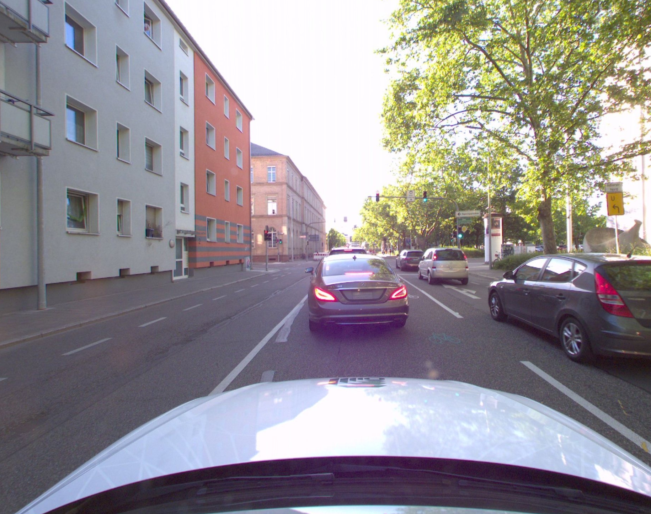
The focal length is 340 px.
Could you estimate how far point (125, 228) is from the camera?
13.6 metres

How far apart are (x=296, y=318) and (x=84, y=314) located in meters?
5.58

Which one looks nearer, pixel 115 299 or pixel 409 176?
pixel 115 299

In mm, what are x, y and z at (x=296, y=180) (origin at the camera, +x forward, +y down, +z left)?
(53174, -11675, 4267)

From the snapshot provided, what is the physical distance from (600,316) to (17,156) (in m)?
12.3

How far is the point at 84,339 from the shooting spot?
6865 millimetres

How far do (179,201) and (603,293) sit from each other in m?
17.2

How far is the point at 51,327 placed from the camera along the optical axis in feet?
25.7

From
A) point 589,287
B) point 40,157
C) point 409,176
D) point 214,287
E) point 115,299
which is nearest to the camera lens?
point 589,287

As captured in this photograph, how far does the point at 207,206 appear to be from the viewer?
2041 centimetres

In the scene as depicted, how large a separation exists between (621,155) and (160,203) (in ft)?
63.7

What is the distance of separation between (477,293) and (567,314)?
22.8 ft

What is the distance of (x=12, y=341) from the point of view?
22.1 feet

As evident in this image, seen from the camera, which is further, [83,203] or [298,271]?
[298,271]

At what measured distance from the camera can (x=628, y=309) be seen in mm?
3918

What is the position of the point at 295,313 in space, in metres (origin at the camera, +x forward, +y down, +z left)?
(8.45, 1.34, 0.68)

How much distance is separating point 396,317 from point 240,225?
21.7m

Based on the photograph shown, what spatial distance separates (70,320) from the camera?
856 cm

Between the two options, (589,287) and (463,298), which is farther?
(463,298)

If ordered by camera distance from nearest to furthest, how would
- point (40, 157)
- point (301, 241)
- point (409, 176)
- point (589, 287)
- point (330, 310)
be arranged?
point (589, 287) → point (330, 310) → point (40, 157) → point (409, 176) → point (301, 241)

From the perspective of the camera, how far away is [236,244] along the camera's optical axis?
24.9 m

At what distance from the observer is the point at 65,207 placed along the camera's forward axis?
1069 centimetres

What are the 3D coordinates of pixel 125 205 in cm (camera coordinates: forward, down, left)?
(1362, -192, 747)
